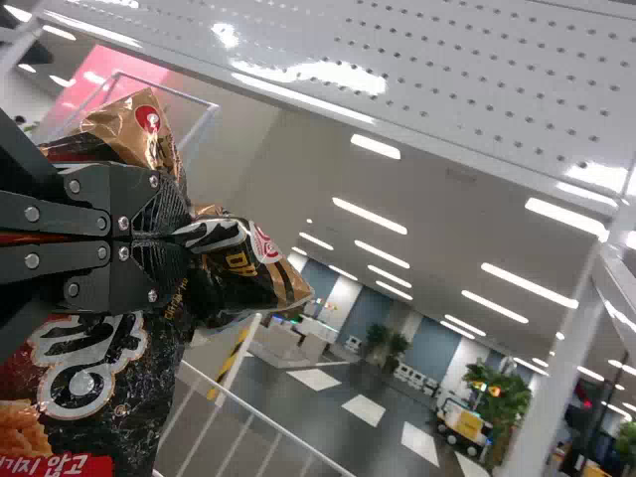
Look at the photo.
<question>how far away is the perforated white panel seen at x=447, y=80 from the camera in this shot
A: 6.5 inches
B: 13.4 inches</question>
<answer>B</answer>
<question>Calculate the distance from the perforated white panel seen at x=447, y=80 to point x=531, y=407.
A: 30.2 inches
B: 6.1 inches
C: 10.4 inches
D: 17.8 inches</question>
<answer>C</answer>
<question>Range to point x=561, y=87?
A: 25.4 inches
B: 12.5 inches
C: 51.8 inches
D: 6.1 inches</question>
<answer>B</answer>
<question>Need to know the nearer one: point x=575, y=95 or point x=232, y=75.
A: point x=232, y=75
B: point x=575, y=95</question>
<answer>B</answer>
